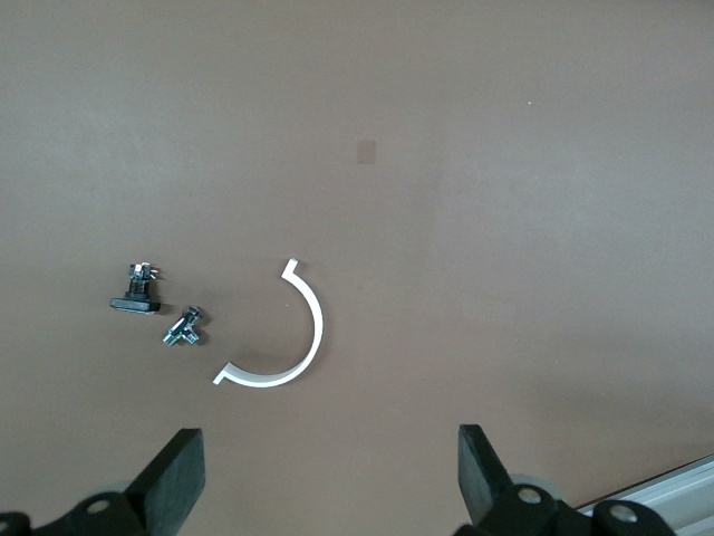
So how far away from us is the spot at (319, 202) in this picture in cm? about 56.0 centimeters
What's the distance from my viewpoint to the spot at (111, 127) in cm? about 55.4 centimeters
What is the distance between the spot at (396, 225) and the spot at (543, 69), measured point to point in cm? about 26.7 centimeters
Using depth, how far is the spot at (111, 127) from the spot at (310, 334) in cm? about 37.3 centimeters
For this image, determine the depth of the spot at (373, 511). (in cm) about 60.2 centimeters
